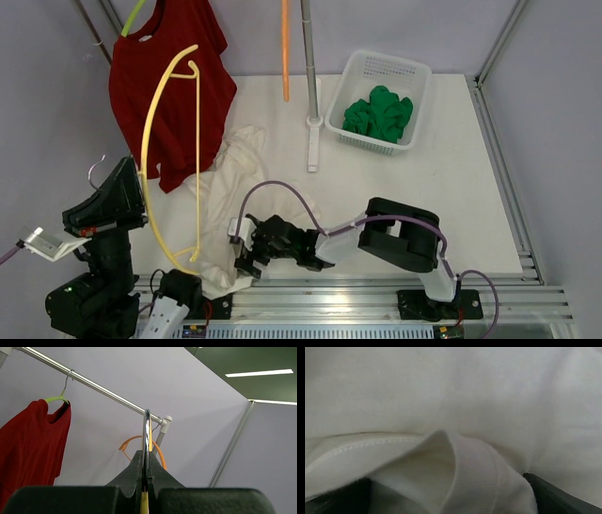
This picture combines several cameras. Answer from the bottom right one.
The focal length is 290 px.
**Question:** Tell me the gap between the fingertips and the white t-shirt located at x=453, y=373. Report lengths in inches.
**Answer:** roughly 2.1 in

